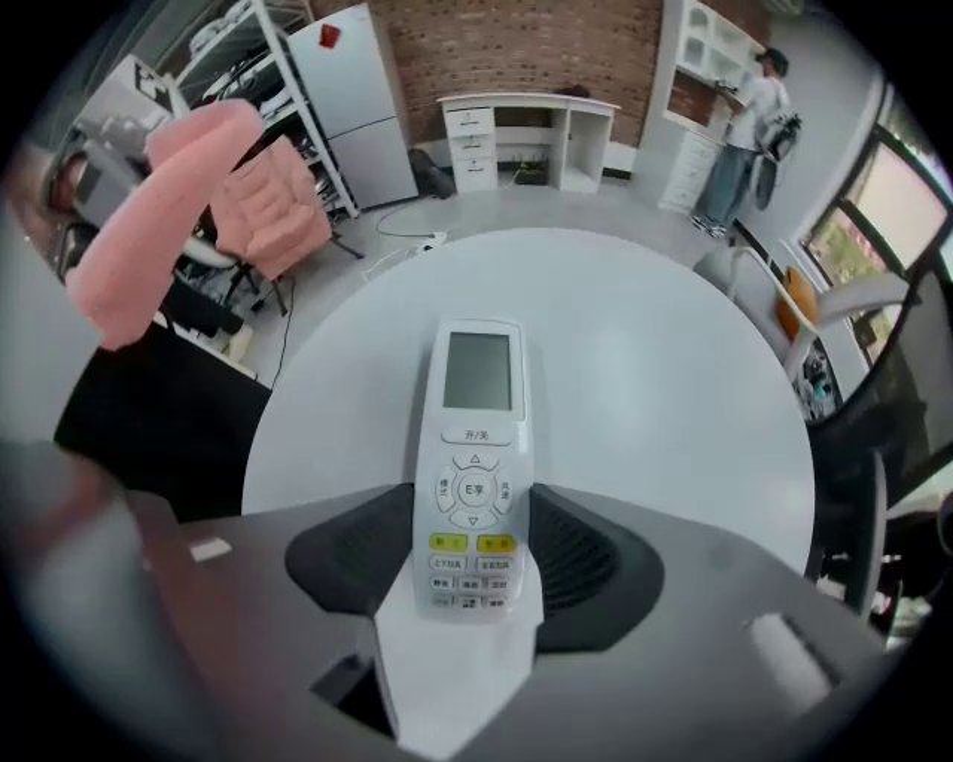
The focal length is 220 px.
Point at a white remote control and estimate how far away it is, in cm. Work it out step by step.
Location: (474, 459)
Opposite edges: (417, 467), (532, 475)
Size in pixels = sqrt((532 - 417)**2 + (475 - 467)**2) = 115 px
Real size ~ 5.0 cm
Depth = focal length * real size / size in pixels = 220 * 5.0 / 115 = 9.6 cm
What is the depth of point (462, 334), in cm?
11.2
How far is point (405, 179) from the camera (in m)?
1.433
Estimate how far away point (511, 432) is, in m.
0.097
